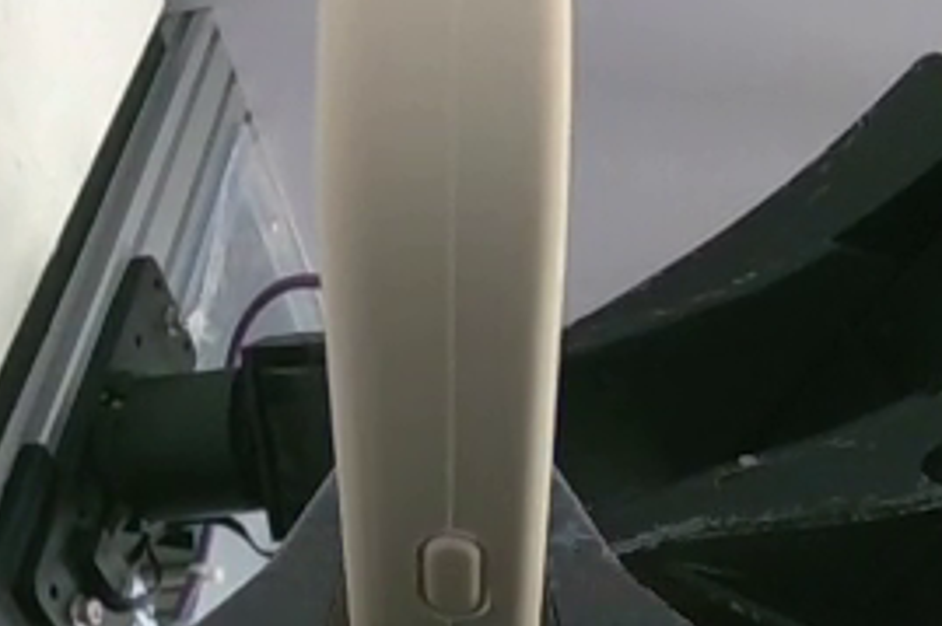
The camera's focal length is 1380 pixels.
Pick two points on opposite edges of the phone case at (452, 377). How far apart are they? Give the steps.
Actual span ≈ 1.2 cm
Opposite edges: (330, 377), (555, 377)
Apparent span = 555 - 330 = 225 px
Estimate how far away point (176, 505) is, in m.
0.561
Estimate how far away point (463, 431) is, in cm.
7.7
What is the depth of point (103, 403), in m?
0.567
